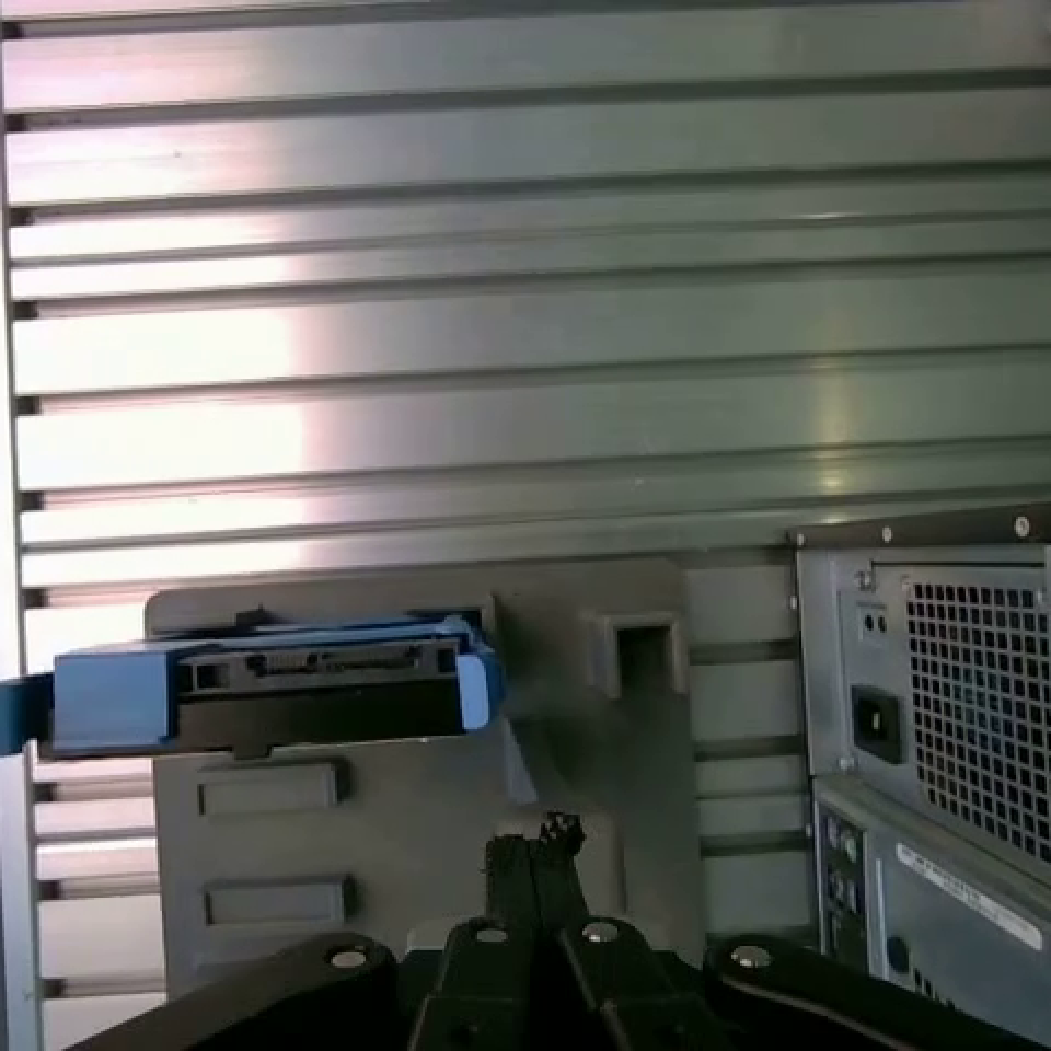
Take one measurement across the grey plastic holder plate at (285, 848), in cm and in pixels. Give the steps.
Actual size ≈ 21.5 cm
Edges: (157, 791), (690, 757)
Size in the image = √((690 − 157)² + (791 − 757)²) = 534 px
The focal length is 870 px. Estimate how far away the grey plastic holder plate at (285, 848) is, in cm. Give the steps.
Distance from the camera = focal length × actual size ÷ size in the image = 870 × 21.5 ÷ 534 = 35.0 cm
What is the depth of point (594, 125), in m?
0.362
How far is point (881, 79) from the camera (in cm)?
36.5
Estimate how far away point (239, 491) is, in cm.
35.7
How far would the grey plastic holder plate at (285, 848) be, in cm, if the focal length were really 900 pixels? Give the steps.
Distance from the camera = focal length × actual size ÷ size in the image = 900 × 21.5 ÷ 534 = 36.2 cm
